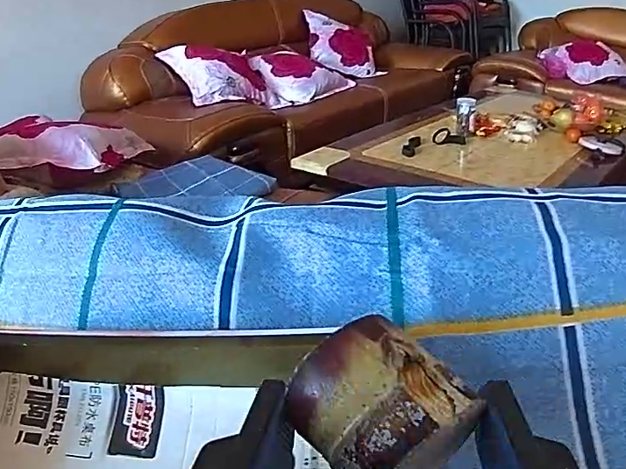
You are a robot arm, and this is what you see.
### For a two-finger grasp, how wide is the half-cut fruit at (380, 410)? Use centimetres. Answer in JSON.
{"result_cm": 3.7}

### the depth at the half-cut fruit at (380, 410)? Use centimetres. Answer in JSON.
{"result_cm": 10.1}

